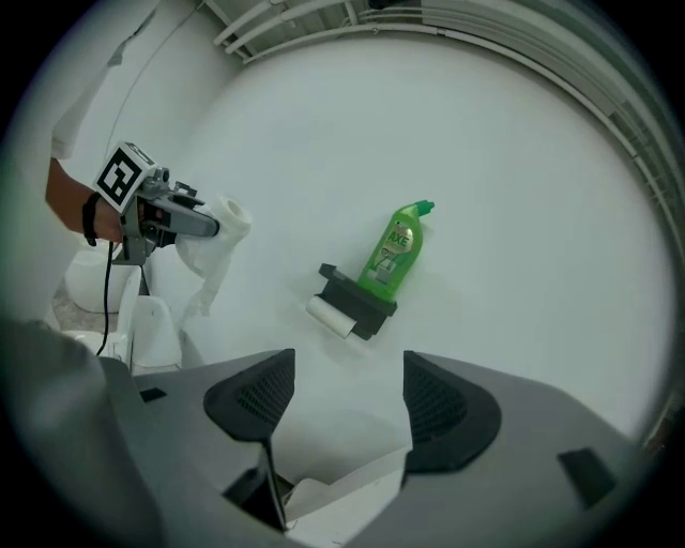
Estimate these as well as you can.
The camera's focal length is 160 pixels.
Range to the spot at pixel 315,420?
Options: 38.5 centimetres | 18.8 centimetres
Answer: 38.5 centimetres
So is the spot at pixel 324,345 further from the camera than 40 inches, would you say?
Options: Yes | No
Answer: No
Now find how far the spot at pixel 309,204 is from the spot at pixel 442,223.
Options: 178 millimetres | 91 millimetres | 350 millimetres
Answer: 350 millimetres
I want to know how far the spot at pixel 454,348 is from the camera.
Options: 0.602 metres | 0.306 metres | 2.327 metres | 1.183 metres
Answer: 0.306 metres
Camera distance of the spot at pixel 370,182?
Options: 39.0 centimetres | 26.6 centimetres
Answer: 39.0 centimetres
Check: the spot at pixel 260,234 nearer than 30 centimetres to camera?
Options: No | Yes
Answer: No
